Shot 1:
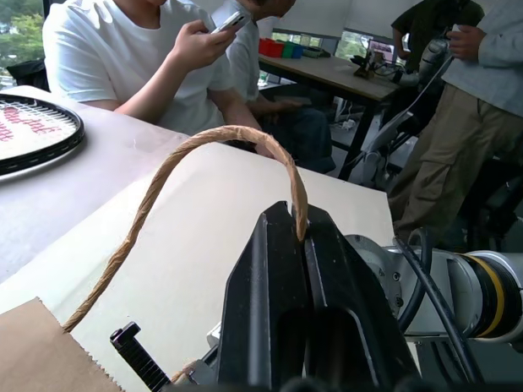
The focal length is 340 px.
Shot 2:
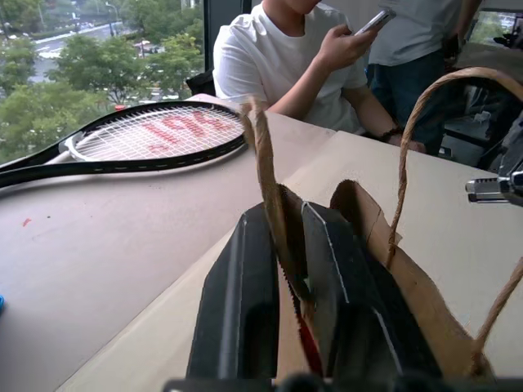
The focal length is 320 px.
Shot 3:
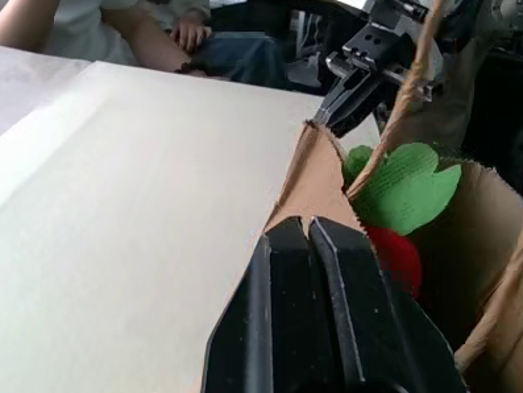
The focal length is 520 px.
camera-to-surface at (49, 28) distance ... 32.4 inches
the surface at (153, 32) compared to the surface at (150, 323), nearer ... The surface at (150, 323)
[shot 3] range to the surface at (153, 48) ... 40.7 inches
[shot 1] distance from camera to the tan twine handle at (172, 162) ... 4.6 inches
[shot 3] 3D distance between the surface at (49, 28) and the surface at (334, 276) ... 34.3 inches
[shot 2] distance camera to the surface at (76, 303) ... 11.6 inches
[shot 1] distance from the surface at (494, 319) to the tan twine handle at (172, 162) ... 9.5 inches
